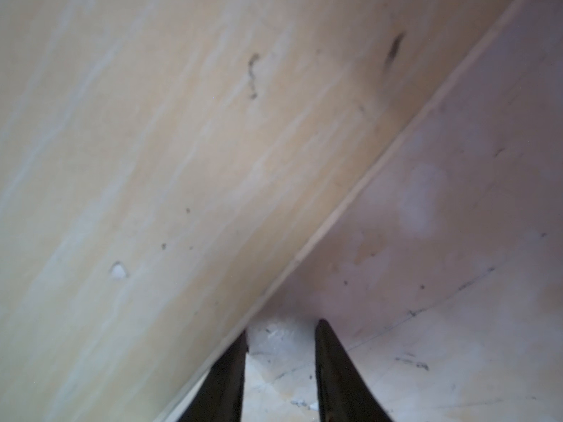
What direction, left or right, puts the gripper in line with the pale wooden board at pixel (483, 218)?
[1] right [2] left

1

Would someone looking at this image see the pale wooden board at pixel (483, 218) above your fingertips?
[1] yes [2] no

1

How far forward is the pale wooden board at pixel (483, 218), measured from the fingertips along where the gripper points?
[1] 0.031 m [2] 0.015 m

2

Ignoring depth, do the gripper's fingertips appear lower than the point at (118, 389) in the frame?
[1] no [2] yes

1

